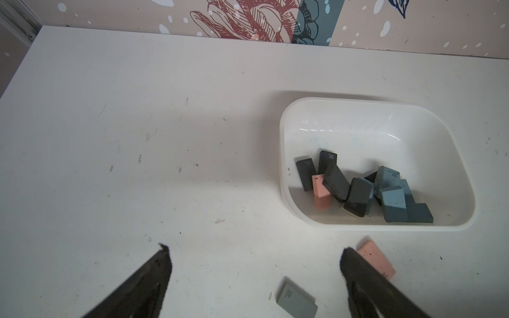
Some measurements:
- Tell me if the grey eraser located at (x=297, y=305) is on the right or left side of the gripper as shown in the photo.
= right
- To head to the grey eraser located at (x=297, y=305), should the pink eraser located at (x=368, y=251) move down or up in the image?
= down
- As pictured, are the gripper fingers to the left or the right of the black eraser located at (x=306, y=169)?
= left
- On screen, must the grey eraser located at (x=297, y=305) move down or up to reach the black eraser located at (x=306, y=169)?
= up
